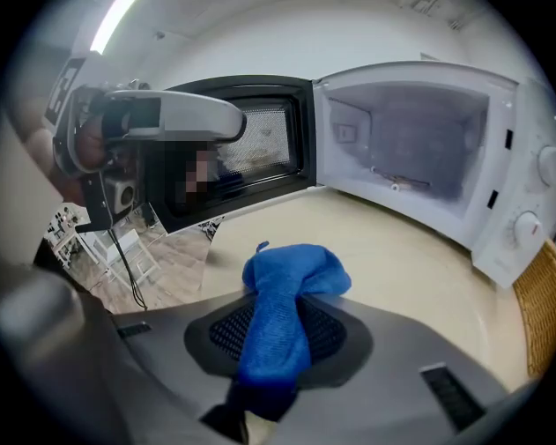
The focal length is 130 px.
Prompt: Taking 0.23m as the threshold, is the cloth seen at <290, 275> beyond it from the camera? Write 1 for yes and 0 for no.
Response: 0

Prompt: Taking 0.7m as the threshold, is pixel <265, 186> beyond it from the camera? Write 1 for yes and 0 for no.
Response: 0

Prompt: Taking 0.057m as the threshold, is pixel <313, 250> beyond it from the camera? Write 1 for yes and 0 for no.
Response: 1

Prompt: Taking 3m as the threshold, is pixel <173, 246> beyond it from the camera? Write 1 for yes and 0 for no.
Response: 0

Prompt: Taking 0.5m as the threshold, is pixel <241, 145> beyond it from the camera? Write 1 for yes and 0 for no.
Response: 0

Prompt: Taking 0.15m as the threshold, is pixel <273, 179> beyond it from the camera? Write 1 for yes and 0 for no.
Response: 1

